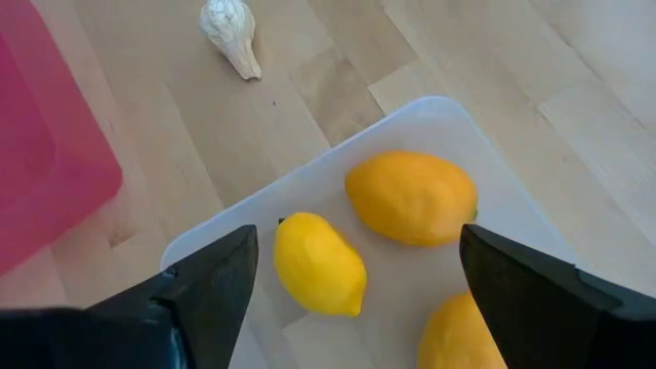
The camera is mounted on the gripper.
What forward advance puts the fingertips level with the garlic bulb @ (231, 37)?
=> 18.2 centimeters
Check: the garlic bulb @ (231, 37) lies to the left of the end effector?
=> Yes
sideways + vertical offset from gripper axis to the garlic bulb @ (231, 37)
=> 8.4 centimeters to the left, then 7.2 centimeters up
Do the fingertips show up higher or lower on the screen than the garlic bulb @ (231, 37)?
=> Lower
